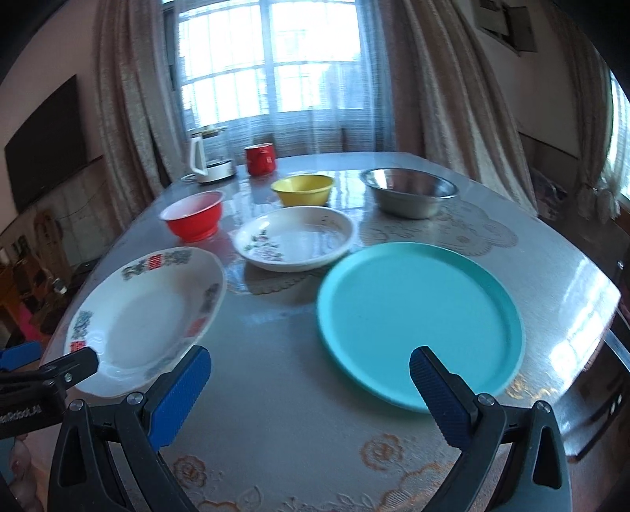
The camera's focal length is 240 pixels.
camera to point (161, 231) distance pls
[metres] Approx. 0.407 m.
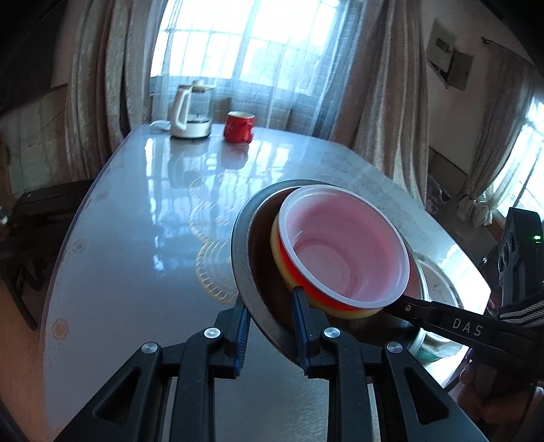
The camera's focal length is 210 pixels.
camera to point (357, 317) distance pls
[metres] Approx. 0.120 m.
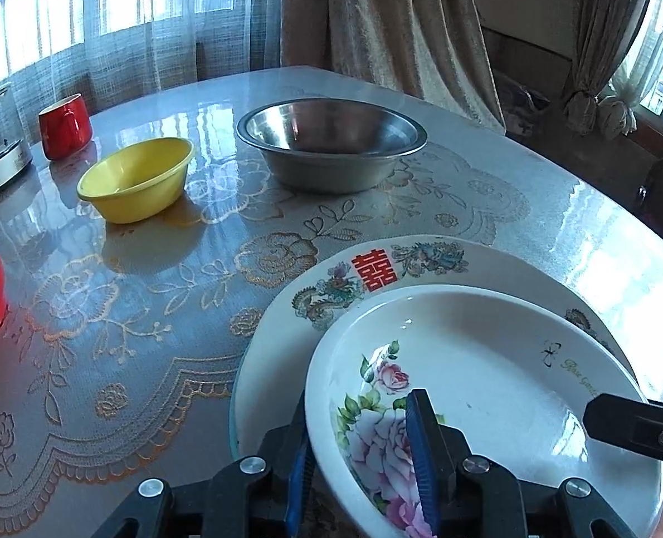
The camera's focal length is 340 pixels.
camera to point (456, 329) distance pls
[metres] Approx. 0.153 m.
